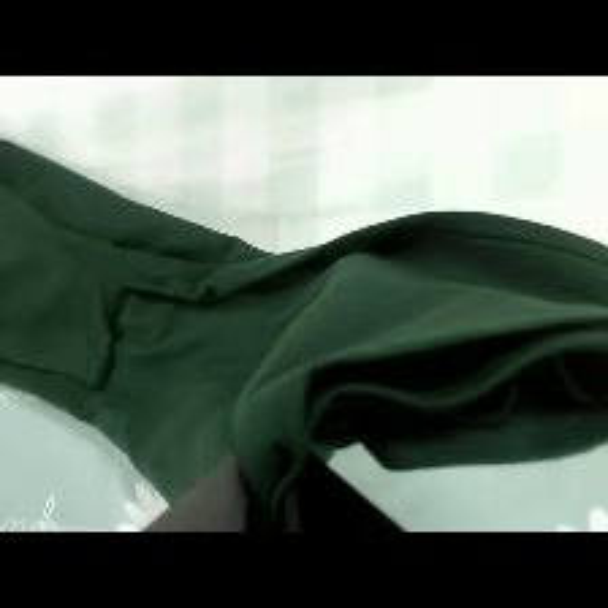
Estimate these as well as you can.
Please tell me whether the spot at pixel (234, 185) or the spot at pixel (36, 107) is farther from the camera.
the spot at pixel (36, 107)
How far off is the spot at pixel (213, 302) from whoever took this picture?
approximately 450 millimetres
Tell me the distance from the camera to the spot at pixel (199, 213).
approximately 482 millimetres
